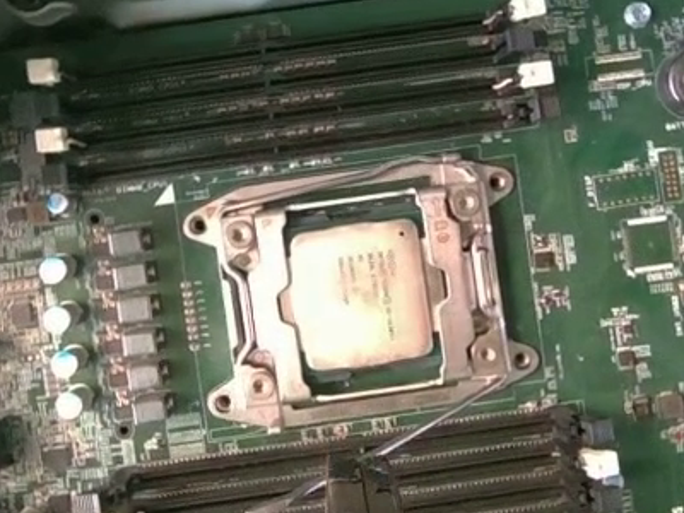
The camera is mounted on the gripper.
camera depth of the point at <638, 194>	0.214 metres
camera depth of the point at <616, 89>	0.213 metres
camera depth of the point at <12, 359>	0.209 metres
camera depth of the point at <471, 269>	0.207 metres
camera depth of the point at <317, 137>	0.207 metres
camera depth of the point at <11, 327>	0.209 metres
